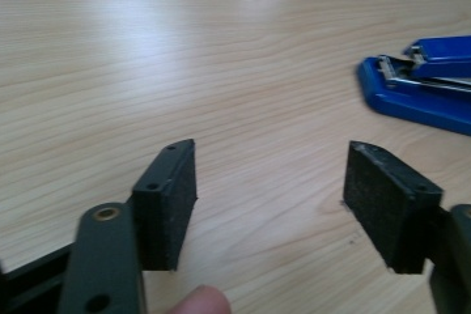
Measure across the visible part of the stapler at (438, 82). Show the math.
Actual size ~ 5.6 cm
Opposite edges: (438, 38), (438, 127)
Apparent size = 127 - 38 = 89 px
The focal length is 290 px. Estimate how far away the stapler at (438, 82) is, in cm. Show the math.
Depth = focal length * actual size / apparent size = 290 * 5.6 / 89 = 18.2 cm
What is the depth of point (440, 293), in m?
0.064
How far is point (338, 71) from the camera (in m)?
0.204
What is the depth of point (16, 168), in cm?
11.3
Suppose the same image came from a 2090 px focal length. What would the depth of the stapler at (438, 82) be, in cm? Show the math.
Depth = focal length * actual size / apparent size = 2090 * 5.6 / 89 = 131.5 cm
